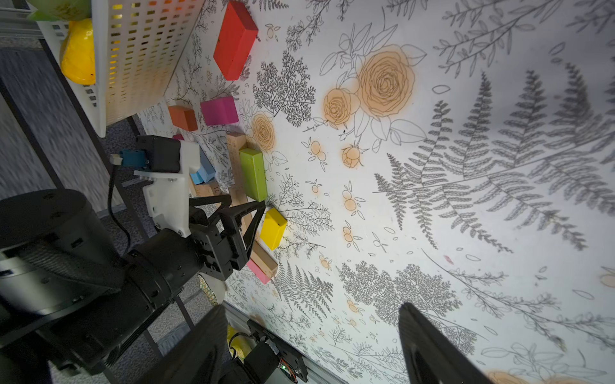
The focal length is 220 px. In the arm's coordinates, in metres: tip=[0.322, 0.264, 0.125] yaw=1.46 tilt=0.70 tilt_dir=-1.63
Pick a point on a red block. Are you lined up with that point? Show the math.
Red block: at (234, 40)
Spot straight below the gripper: (405, 206)
Gap right in the picture ≈ -0.176 m
Gap up in the picture ≈ 0.111 m
Picture right, in the arm's axes = (cos(yaw), sin(yaw)) = (cos(1.46), sin(1.46)) = (0.111, 0.994)
Picture up, in the arm's axes = (-sin(yaw), cos(yaw)) = (-0.994, 0.111)
Move = gap right × picture right + gap up × picture up = -0.176 × (0.111, 0.994) + 0.111 × (-0.994, 0.111) = (-0.130, -0.163) m
Target = tip + move = (0.322, 0.264) + (-0.130, -0.163) = (0.192, 0.101) m
Distance to move = √((-0.130)² + (-0.163)²) = 0.208 m
Lined up (within 0.02 m)? 0.208 ≥ 0.02, so no
